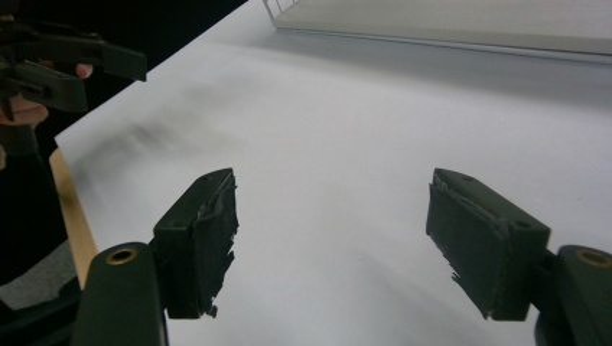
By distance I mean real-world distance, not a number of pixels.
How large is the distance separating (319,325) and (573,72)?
8.05 inches

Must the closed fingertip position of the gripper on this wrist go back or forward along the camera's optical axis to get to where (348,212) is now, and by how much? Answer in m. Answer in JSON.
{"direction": "forward", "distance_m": 0.071}

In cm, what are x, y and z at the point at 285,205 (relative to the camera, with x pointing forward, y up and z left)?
(20.5, -2.1, 1.3)

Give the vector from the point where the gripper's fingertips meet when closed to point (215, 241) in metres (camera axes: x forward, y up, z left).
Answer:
(-0.033, -0.011, 0.032)

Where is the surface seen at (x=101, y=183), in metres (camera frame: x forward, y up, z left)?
(0.311, -0.011, 0.203)

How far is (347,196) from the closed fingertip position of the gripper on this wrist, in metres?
0.081

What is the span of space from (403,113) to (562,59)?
3.89 inches

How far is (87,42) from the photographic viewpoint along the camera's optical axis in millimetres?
264

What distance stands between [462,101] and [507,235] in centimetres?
16.3

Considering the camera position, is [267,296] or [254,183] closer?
[267,296]

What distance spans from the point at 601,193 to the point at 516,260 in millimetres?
113

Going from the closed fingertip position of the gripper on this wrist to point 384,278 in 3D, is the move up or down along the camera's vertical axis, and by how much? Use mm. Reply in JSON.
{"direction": "down", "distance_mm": 45}

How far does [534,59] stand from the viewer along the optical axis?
20.2 centimetres

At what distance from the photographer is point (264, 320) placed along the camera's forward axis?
16.0 centimetres

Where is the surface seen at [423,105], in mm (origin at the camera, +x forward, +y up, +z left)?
(215, 46, -81)

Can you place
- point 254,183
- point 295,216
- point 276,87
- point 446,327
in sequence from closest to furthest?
point 446,327 < point 295,216 < point 254,183 < point 276,87

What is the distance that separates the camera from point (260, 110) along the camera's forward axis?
0.953 ft

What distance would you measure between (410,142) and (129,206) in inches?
9.27

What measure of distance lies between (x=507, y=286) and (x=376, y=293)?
0.087 m

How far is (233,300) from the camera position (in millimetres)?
175

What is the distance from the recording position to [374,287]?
0.493 ft

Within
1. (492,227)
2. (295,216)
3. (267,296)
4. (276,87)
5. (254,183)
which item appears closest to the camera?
(492,227)

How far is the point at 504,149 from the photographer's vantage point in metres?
0.171

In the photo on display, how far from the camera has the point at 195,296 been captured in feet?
0.231

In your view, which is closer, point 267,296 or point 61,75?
point 267,296

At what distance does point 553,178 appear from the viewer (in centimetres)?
15.1

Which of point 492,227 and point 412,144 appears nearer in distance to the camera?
point 492,227
